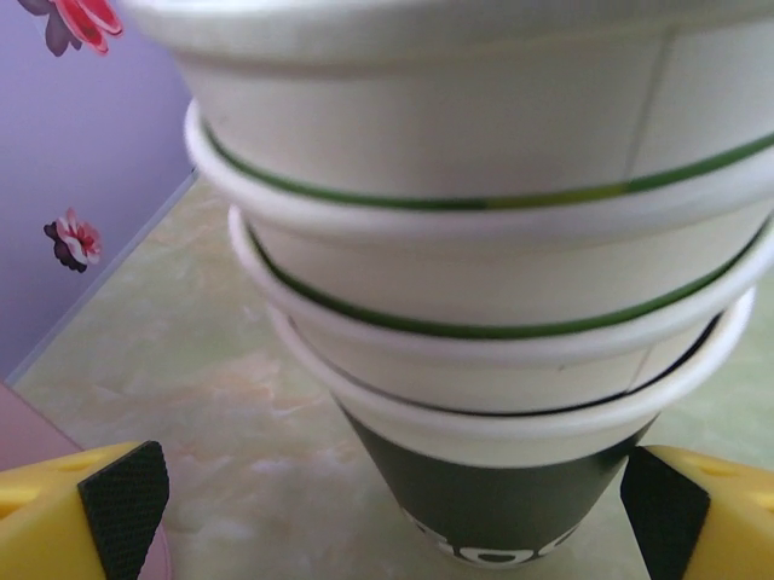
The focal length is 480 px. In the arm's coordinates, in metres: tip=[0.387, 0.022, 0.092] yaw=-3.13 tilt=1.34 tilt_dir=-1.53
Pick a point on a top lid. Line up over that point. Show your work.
Top lid: at (281, 30)
Spot straight below the gripper: (392, 440)
Gap right in the image ≈ 0.001 m
Gap up in the image ≈ -0.007 m, ignoring height (the point only appears above the landing spot because of the viewpoint)
Image right, in the arm's axes = (cos(yaw), sin(yaw)) = (cos(-3.13), sin(-3.13)) = (-1.000, -0.012)
Image up, in the arm's axes = (-sin(yaw), cos(yaw)) = (0.012, -1.000)
Move = gap right × image right + gap up × image up = 0.001 × (-1.000, -0.012) + (-0.007) × (0.012, -1.000) = (-0.001, 0.007) m
Target = tip + move = (0.387, 0.022) + (-0.001, 0.007) = (0.386, 0.029) m
Distance to move = √((-0.001)² + 0.007²) = 0.007 m
Already lined up (within 0.02 m)? 0.007 < 0.02, so yes
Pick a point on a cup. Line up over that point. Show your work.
Cup: at (498, 488)
Spot straight below the gripper: (392, 440)
Gap right in the image ≈ 0.020 m
Gap up in the image ≈ -0.011 m
Image right, in the arm's axes = (cos(yaw), sin(yaw)) = (cos(-3.13), sin(-3.13)) = (-1.000, -0.012)
Image up, in the arm's axes = (-sin(yaw), cos(yaw)) = (0.012, -1.000)
Move = gap right × image right + gap up × image up = 0.020 × (-1.000, -0.012) + (-0.011) × (0.012, -1.000) = (-0.020, 0.011) m
Target = tip + move = (0.387, 0.022) + (-0.020, 0.011) = (0.367, 0.033) m
Distance to move = √((-0.020)² + 0.011²) = 0.023 m
Already lined up (within 0.02 m)? 0.023 ≥ 0.02, so no
